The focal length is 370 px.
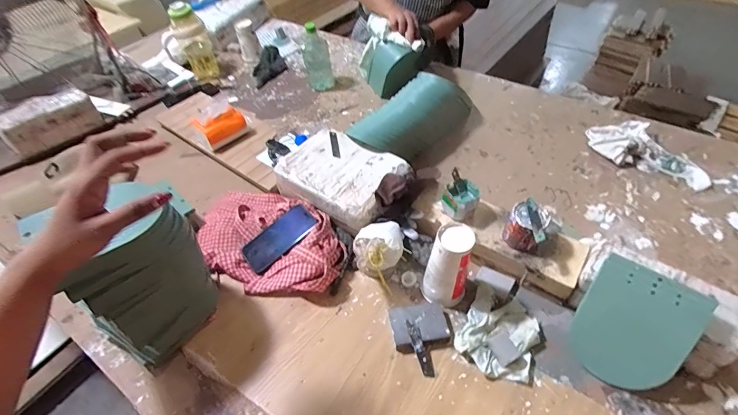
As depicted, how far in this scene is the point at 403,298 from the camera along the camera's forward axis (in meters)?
0.733

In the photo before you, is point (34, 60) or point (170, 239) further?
point (34, 60)

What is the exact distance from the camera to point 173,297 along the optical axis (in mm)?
598

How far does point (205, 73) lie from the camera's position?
1.433 metres

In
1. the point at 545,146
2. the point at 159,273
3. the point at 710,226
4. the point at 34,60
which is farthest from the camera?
the point at 34,60

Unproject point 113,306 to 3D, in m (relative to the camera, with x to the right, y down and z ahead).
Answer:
(-0.367, 0.143, 0.530)

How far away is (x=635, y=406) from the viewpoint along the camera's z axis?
59.2cm

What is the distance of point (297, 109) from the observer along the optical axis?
125.8 centimetres

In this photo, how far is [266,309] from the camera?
714mm

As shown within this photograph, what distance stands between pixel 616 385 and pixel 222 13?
1683mm

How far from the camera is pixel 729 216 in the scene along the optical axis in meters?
0.820

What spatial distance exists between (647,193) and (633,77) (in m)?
1.583

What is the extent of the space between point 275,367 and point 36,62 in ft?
4.352

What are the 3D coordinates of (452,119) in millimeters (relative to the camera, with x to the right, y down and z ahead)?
(222, -236, 990)

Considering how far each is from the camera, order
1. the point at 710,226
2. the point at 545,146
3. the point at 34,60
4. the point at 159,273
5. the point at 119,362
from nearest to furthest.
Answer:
the point at 159,273 → the point at 119,362 → the point at 710,226 → the point at 545,146 → the point at 34,60

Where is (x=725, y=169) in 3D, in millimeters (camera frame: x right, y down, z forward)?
(883, -95, 915)

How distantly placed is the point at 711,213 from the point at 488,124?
0.554 m

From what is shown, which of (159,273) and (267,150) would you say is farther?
(267,150)

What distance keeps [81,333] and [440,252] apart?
666 mm

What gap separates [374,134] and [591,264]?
543mm

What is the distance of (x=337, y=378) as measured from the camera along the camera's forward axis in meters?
0.623

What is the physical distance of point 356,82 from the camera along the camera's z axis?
1.268 meters

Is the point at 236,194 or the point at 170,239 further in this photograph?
the point at 236,194
